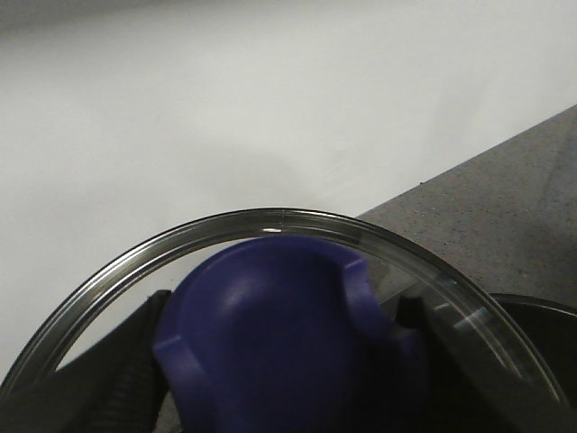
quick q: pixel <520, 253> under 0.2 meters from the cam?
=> No.
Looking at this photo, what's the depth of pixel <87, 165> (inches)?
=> 11.2
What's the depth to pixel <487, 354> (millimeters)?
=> 82
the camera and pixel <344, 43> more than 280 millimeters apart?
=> Yes.
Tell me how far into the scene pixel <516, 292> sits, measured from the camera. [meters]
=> 0.413
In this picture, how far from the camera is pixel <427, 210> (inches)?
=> 19.8
